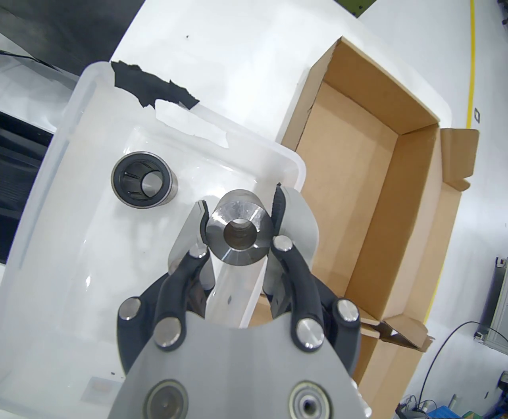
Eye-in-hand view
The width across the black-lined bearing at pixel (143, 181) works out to 5 cm.
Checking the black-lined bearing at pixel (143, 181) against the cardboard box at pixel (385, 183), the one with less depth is the black-lined bearing.
